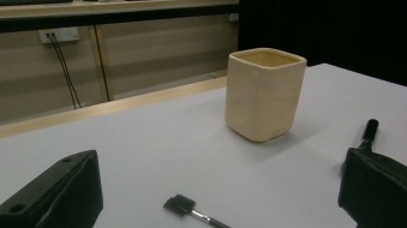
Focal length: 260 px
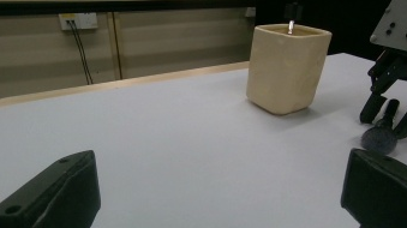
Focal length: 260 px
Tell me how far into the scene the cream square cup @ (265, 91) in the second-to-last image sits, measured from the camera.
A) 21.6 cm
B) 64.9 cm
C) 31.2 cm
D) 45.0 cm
C
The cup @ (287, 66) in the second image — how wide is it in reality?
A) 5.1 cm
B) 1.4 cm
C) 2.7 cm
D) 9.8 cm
D
